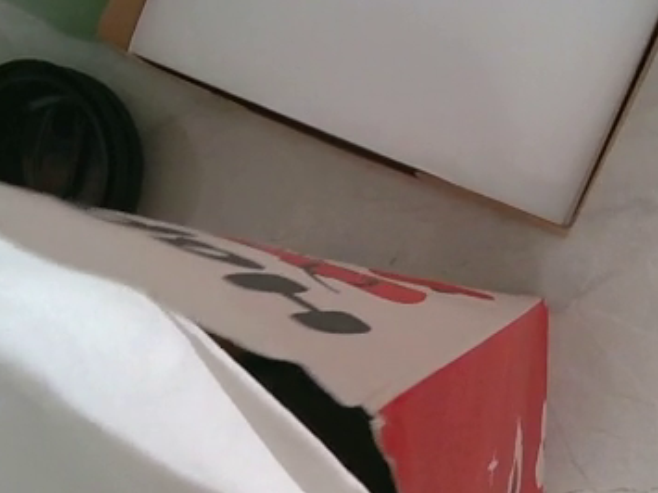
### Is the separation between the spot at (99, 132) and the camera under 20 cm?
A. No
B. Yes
A.

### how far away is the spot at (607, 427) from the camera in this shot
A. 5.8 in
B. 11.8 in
B.

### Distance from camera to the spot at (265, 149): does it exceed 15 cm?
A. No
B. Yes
B.

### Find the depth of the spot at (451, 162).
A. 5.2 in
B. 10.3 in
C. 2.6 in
B.

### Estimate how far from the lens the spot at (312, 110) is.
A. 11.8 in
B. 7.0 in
A.

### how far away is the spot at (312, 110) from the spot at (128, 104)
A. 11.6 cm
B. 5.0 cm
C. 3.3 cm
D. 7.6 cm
A.

